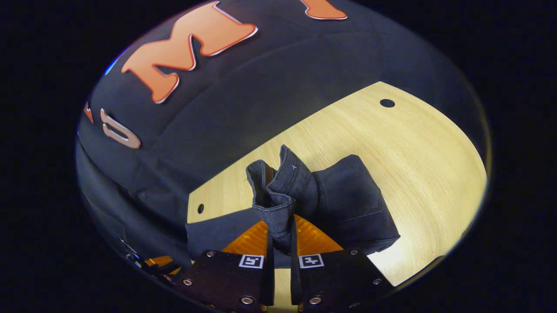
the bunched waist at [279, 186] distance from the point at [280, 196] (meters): 0.02
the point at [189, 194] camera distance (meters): 0.65
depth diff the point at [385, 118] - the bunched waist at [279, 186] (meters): 0.16
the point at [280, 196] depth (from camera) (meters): 0.14
